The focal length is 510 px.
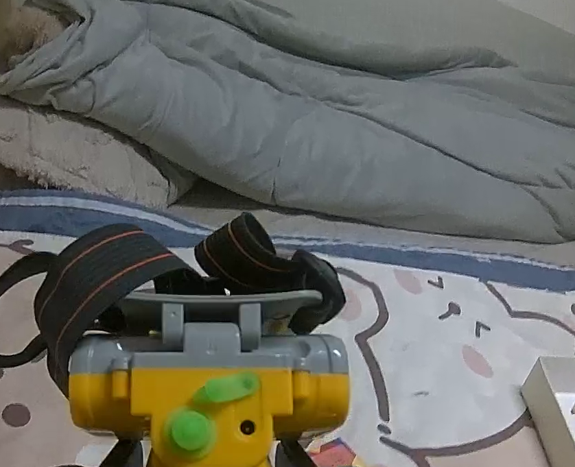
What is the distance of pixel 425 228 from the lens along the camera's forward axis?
2.686 feet

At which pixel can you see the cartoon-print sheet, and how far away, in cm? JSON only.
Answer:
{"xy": [417, 350], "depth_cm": 53.8}

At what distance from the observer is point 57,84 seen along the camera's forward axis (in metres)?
0.58

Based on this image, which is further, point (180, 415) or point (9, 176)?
point (9, 176)

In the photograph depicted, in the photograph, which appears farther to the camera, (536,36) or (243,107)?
(536,36)

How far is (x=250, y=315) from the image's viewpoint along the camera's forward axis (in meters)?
0.12

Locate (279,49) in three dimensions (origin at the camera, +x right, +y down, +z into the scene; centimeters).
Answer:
(-0.6, -36.4, 96.5)

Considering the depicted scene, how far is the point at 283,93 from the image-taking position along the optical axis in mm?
842

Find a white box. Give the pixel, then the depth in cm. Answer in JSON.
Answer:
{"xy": [561, 432], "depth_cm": 42.3}

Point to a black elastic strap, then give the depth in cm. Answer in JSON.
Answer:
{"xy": [101, 274], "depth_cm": 11.5}

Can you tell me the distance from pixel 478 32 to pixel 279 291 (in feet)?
4.41

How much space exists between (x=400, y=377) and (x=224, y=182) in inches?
15.41

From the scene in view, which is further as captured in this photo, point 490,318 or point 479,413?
point 490,318

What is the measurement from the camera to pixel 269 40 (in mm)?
950

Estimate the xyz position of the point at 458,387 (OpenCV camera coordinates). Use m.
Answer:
(0.185, 0.154, 0.505)

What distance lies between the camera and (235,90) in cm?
76.1

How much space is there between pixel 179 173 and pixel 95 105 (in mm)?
177

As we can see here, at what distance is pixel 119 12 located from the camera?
2.187 feet

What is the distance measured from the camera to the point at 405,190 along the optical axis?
31.48 inches

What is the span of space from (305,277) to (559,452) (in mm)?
429
